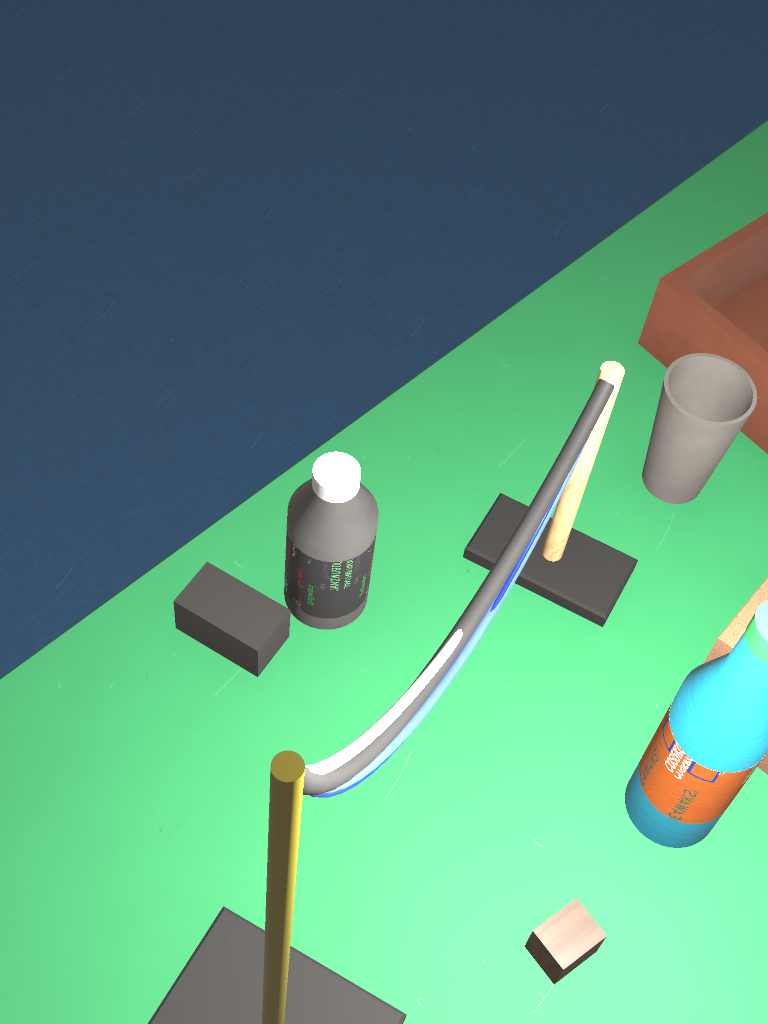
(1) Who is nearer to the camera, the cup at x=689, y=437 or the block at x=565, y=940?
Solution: block
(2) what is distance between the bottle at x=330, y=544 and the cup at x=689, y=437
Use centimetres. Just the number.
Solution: 27.5
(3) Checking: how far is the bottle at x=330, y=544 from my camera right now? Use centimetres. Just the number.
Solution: 86.4
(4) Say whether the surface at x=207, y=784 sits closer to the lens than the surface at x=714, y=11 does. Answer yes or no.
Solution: Yes
